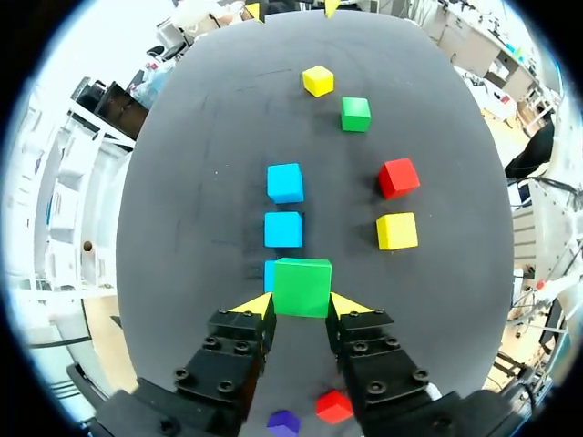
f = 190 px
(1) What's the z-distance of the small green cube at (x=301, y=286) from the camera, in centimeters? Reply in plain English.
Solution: The depth is 9.3 centimeters.
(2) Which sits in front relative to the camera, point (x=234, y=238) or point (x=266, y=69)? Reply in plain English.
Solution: Point (x=234, y=238), I think.
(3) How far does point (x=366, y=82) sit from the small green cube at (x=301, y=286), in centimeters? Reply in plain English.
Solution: Close to 29.0 centimeters.
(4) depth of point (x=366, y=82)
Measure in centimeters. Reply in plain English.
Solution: Close to 21.8 centimeters.
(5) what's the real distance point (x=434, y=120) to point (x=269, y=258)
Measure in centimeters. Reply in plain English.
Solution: Around 29.1 centimeters, point to point.
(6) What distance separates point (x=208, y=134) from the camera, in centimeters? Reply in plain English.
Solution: 23.4 centimeters.
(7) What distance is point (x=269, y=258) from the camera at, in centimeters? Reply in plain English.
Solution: 19.7 centimeters.
